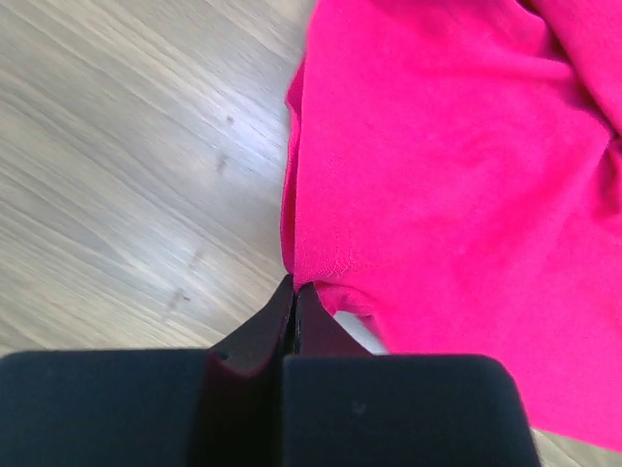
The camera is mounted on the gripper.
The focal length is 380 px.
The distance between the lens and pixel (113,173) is 22.2 centimetres.
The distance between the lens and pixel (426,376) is 3.3 centimetres.
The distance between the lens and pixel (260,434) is 6.0 centimetres.
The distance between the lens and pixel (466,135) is 23.0 centimetres.
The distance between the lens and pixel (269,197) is 23.1 centimetres.
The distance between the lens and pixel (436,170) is 22.8 centimetres.
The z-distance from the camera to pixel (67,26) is 21.1 centimetres.
